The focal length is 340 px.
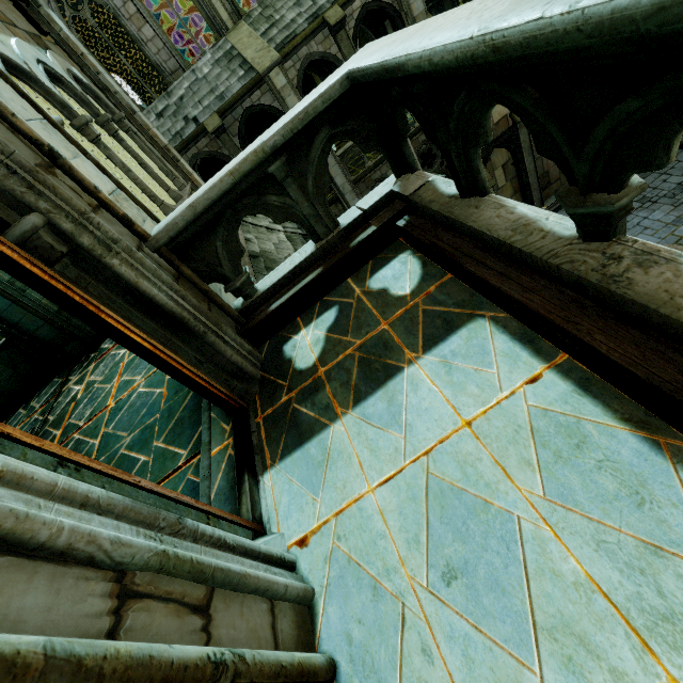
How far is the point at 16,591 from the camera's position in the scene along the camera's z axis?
808 millimetres

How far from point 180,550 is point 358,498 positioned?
89cm

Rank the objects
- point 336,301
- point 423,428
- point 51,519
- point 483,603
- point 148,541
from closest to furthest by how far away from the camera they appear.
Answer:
point 51,519 < point 148,541 < point 483,603 < point 423,428 < point 336,301

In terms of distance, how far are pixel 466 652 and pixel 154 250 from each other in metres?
3.05

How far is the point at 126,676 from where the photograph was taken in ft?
2.70

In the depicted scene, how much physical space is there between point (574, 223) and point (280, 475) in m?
2.13

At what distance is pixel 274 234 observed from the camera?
6926mm

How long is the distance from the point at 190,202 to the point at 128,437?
2983mm

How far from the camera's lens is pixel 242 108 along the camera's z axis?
45.4 ft

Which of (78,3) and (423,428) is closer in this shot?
(423,428)

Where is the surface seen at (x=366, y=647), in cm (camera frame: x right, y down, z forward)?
(10, 125, 140)

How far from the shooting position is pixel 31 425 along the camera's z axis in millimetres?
6422

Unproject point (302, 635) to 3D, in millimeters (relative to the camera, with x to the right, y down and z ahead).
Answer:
(-168, 1268, 1473)

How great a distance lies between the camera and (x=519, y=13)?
3.73 ft

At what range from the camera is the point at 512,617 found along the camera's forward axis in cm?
121

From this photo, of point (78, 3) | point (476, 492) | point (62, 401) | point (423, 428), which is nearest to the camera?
point (476, 492)

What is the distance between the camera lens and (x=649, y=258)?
1.40 metres

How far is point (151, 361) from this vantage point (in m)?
2.30

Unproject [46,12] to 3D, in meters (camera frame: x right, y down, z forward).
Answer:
(-4.08, -4.56, 4.73)

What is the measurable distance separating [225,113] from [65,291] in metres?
15.1

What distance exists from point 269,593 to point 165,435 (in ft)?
8.48

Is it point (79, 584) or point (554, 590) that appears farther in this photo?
point (554, 590)

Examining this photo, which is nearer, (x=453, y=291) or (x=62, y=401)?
(x=453, y=291)
